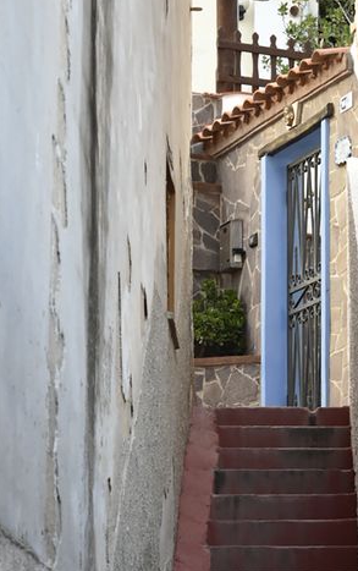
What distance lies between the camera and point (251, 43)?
65.9ft

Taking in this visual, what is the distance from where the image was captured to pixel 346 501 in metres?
10.6

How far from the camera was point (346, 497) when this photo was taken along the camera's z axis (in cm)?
1067

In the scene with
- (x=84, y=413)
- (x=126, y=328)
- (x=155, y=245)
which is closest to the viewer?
(x=84, y=413)

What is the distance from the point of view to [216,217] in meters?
17.6

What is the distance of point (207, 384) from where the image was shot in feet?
53.3

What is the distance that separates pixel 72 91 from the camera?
5.79 meters

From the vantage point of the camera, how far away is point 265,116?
16.4 metres

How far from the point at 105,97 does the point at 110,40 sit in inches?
14.0

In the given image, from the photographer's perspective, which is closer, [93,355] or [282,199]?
[93,355]

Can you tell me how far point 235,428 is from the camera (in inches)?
466

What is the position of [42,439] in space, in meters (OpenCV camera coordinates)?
(-0.38, 0.43, 4.91)

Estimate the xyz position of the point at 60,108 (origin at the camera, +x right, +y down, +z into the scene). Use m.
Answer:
(-0.36, -0.54, 5.48)

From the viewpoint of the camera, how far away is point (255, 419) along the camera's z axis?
12.1 metres

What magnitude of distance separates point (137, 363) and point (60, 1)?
305 centimetres

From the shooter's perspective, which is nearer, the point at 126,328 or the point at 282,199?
the point at 126,328

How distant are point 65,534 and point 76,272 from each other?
909mm

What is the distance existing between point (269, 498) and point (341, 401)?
3.25 meters

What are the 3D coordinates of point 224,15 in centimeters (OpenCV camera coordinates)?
(52, -307, 2046)

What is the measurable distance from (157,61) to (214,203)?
7689 millimetres

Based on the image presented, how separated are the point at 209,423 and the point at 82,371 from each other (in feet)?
20.6

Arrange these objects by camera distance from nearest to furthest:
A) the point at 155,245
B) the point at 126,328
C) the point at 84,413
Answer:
the point at 84,413 < the point at 126,328 < the point at 155,245
